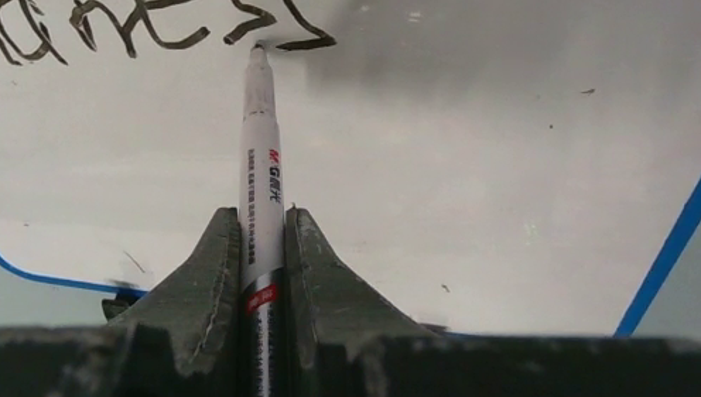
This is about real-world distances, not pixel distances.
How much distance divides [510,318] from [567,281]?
1.43 inches

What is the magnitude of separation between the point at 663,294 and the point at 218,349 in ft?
0.930

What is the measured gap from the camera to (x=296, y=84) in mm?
182

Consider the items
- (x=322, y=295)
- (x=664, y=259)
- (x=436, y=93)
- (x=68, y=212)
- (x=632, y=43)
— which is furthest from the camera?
(x=68, y=212)

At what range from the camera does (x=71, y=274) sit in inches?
11.88

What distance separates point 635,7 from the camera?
0.150 meters

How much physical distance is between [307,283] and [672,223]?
15.1 centimetres

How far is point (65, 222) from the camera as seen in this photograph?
0.864ft

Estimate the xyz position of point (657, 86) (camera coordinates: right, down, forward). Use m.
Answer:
(0.078, -0.029, 0.166)

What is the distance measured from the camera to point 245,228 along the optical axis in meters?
0.123

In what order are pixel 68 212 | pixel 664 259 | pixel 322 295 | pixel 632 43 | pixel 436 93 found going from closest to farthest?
pixel 322 295
pixel 632 43
pixel 436 93
pixel 664 259
pixel 68 212

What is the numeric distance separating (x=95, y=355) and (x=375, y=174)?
178 millimetres

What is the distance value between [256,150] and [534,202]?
4.09 inches

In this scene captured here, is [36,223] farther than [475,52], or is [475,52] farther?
[36,223]

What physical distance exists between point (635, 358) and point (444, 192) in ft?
0.570

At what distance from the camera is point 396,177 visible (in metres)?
0.208

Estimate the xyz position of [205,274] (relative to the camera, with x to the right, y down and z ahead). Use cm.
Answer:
(-2.4, 1.2, 9.7)

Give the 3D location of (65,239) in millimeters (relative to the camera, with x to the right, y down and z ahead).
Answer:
(-135, 20, 275)

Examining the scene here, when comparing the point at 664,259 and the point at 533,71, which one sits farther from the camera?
the point at 664,259

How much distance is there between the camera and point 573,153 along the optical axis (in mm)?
188

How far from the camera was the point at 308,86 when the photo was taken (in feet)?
0.599

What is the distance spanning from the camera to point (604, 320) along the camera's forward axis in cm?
25.1

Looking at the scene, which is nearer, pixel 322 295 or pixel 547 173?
pixel 322 295
